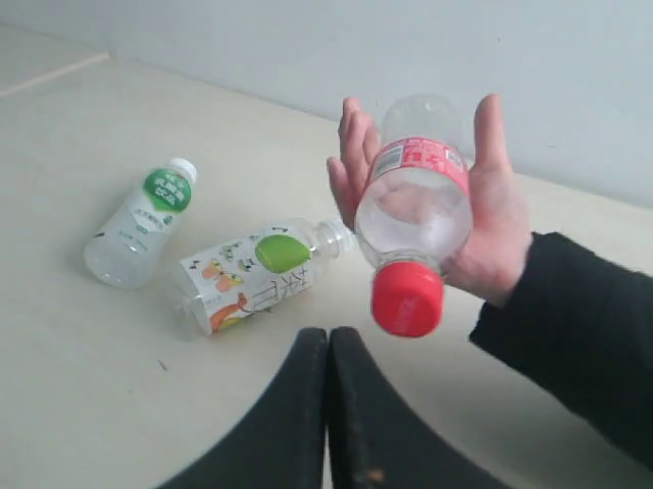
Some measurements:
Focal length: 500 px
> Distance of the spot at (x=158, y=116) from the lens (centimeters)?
~81.3cm
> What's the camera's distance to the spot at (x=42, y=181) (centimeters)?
~66.0cm
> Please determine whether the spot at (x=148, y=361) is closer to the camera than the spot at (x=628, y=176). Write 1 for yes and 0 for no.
1
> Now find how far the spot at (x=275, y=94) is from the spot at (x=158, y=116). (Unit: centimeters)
~19.5cm
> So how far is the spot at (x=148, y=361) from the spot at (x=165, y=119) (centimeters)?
~47.3cm
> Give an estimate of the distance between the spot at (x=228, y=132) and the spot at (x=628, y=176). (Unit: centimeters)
~55.4cm
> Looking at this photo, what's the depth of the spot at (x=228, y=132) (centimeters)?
~77.2cm
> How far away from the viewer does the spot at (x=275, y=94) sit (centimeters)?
~85.6cm
